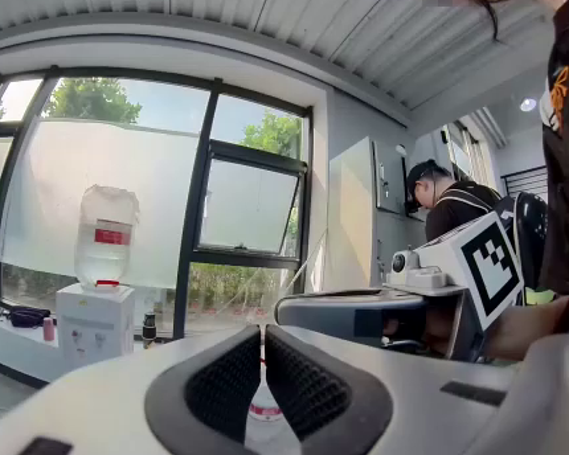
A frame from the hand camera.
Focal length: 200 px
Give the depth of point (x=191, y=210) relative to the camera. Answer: 133 centimetres
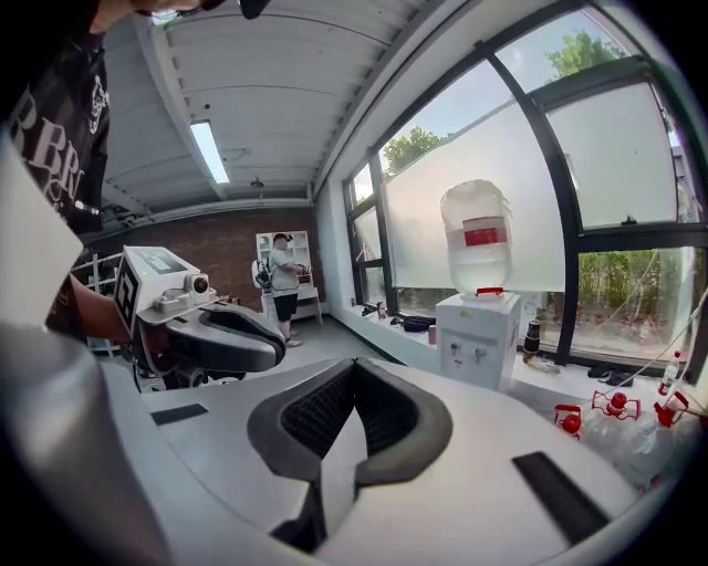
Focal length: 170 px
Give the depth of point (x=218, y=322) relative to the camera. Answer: 14 centimetres
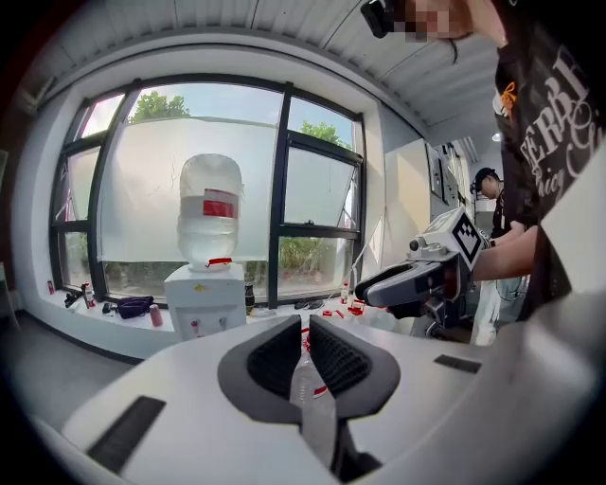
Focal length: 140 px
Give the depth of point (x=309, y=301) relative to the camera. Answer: 129 centimetres
